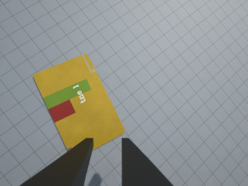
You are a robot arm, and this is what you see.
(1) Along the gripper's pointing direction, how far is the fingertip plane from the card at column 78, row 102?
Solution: approximately 32mm
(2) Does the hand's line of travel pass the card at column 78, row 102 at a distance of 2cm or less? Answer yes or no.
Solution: no
